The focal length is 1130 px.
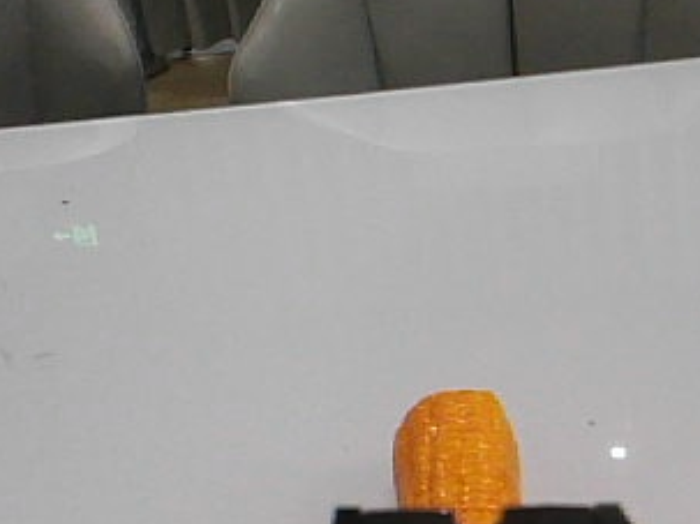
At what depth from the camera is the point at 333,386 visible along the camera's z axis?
49.9 cm

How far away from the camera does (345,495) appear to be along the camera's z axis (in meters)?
0.426

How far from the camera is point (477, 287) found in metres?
0.567

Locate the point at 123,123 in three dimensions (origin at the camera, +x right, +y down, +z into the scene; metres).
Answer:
(-0.175, -0.108, 0.913)

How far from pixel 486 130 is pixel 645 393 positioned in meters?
0.359

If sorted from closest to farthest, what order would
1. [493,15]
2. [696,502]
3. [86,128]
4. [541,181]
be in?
[696,502] < [541,181] < [86,128] < [493,15]

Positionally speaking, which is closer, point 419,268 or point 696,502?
point 696,502

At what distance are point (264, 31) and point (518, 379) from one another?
0.592 m

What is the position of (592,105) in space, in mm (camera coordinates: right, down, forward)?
(173, -112, 800)

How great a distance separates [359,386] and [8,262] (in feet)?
0.925

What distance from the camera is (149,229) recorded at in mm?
704

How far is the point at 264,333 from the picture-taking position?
555mm

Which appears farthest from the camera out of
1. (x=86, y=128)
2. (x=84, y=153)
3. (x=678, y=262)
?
(x=86, y=128)

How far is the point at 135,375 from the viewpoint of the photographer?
53.6 centimetres

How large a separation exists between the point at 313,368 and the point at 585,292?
138mm

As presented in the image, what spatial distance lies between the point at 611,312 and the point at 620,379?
0.196 ft

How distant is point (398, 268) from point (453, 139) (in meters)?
0.201

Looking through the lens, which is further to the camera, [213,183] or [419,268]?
[213,183]

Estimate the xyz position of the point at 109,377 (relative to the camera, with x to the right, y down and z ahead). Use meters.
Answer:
(-0.110, 0.054, 0.540)

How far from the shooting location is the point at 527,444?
43.5 centimetres

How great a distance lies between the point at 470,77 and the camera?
3.405 ft

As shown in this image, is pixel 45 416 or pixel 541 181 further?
pixel 541 181

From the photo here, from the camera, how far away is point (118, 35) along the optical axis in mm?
1111
